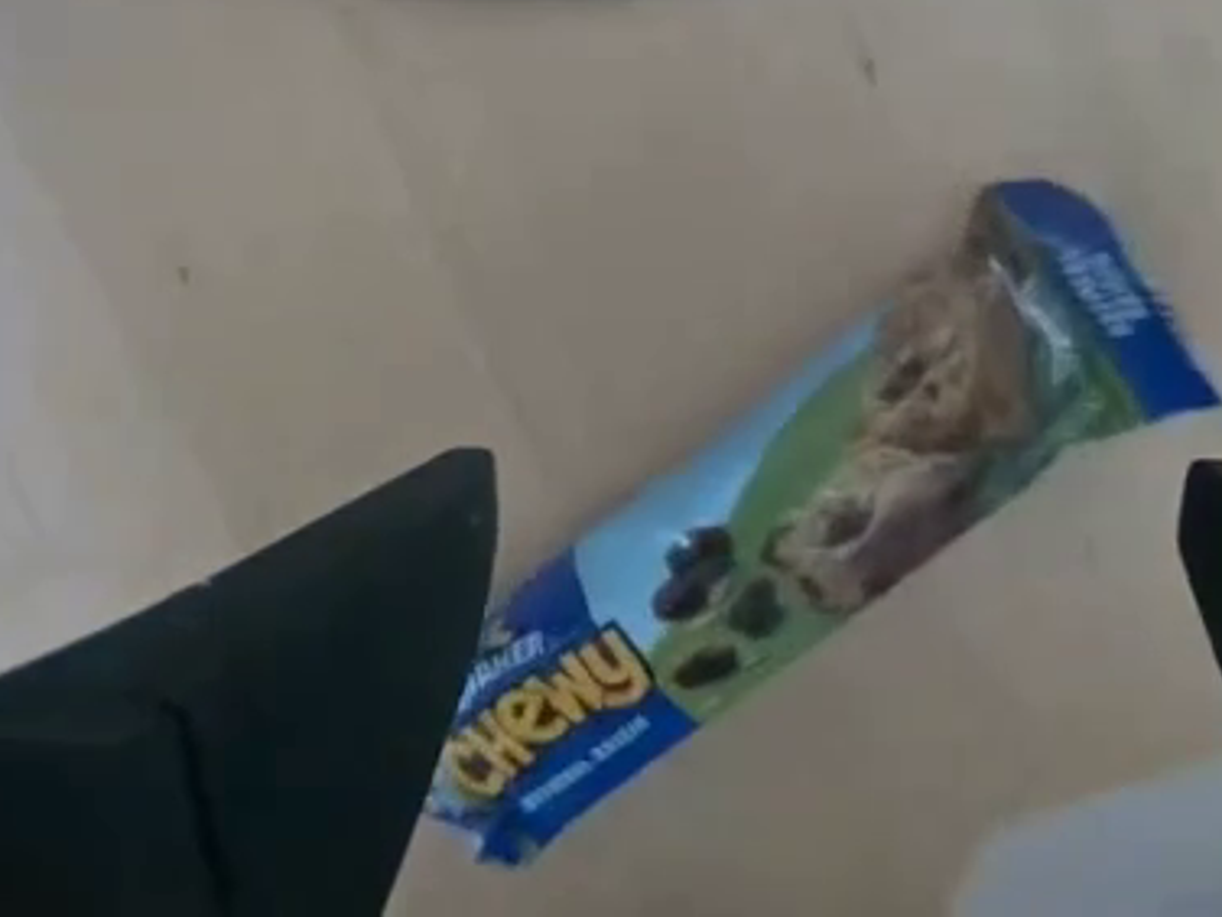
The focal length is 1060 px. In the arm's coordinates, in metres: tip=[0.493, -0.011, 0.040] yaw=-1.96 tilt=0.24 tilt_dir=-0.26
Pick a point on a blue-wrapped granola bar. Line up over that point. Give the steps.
Blue-wrapped granola bar: pixel (827, 528)
Where the gripper would land: (826, 440)
Error right in the picture ~ 0.000 m
Error up in the picture ~ -0.012 m
Picture right, in the arm's axes = (cos(yaw), sin(yaw)) = (cos(-1.96), sin(-1.96)) = (-0.379, -0.925)
Picture up, in the arm's axes = (-sin(yaw), cos(yaw)) = (0.925, -0.379)
Move = error right * picture right + error up * picture up = 0.000 * (-0.379, -0.925) + (-0.012) * (0.925, -0.379) = (-0.011, 0.005) m
New position = tip + move = (0.493, -0.011) + (-0.011, 0.005) = (0.482, -0.006) m
Distance to move = sqrt((-0.011)**2 + 0.005**2) = 0.012 m
Lined up before the move (within 0.02 m)? 0.012 < 0.02, so yes
